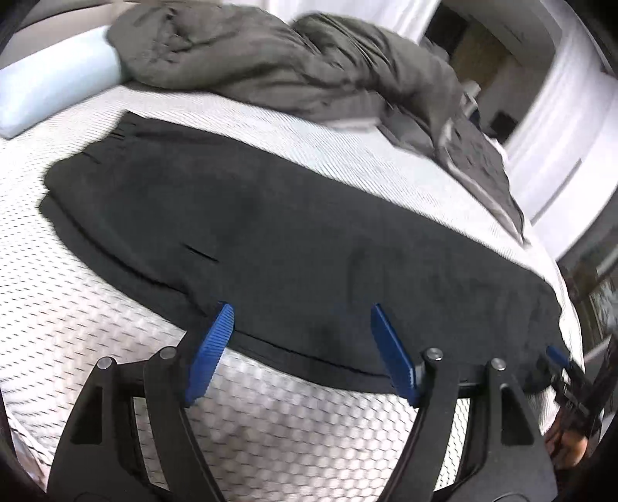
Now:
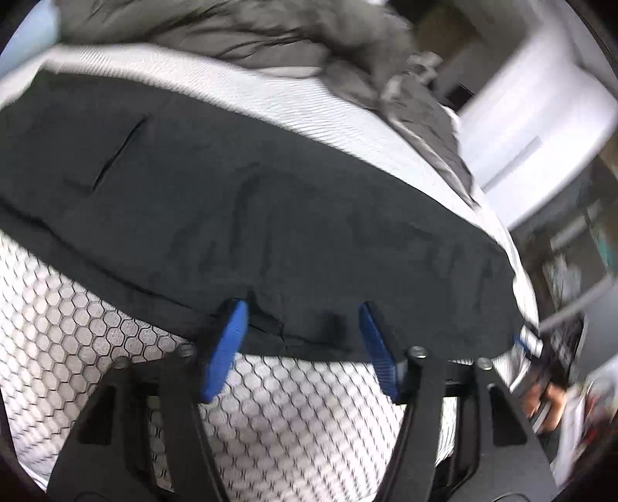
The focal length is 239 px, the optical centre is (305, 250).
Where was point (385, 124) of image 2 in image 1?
[443, 171]
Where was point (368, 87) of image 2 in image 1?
[424, 133]
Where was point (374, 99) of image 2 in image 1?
[430, 146]
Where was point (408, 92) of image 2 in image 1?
[460, 134]
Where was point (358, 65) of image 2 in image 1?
[413, 111]
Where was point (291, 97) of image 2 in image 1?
[361, 152]
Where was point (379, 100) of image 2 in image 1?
[436, 147]
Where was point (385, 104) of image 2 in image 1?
[442, 150]
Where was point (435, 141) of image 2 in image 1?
[489, 183]
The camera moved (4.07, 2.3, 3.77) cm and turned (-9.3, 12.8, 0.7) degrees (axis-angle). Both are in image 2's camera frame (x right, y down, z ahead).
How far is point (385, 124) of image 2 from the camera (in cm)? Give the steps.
In image 1: (443, 171)
Lens distortion: too large to triangulate
Depth by eye ≈ 59.8 cm
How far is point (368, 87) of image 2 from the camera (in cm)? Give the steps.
In image 1: (424, 133)
Lens distortion: too large to triangulate
Depth by eye ≈ 56.8 cm
